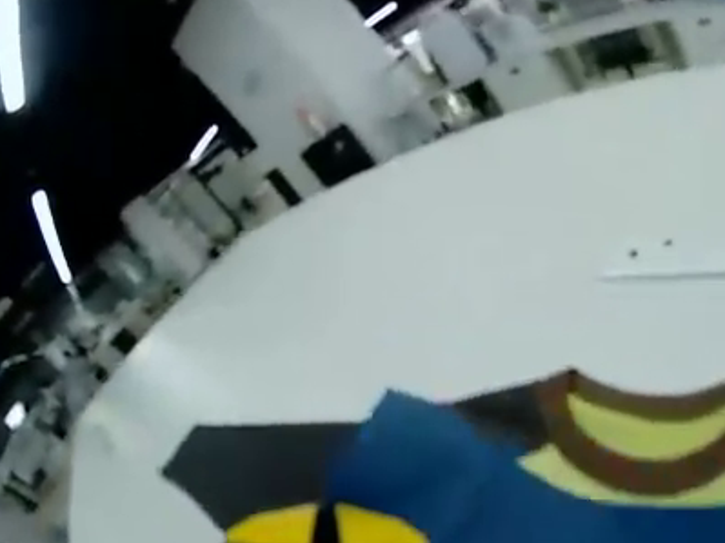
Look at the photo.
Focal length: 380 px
Operator: How much more remote from the camera is the surface at (29, 204) than the surface at (342, 158)?
Robot: Approximately 78 cm.
Operator: For my depth test, please say which of the surface at (20, 389) and the surface at (213, 365) is the farther object.
Robot: The surface at (20, 389) lies farther out.
Operator: how far away is the surface at (29, 204) from the surface at (409, 209)
Robot: It comes to 489 cm.
Operator: Tell me if the surface at (313, 68) is nearer to the camera than 410 cm. (yes/no)
Robot: Yes
Operator: From where this photo was taken, how far away is the surface at (409, 209)?
Robot: Depth: 65 cm.
